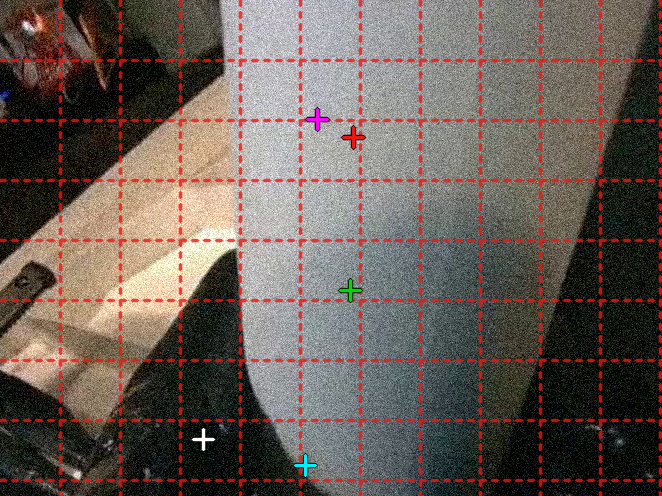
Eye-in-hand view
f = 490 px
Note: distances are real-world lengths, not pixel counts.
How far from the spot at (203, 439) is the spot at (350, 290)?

Somewhere around 3 centimeters.

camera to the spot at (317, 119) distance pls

The camera is 5 centimeters from the spot at (317, 119).

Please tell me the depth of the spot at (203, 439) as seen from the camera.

About 6 centimeters from the camera.

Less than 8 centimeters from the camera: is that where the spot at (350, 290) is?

Yes.

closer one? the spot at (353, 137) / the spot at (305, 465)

The spot at (353, 137).

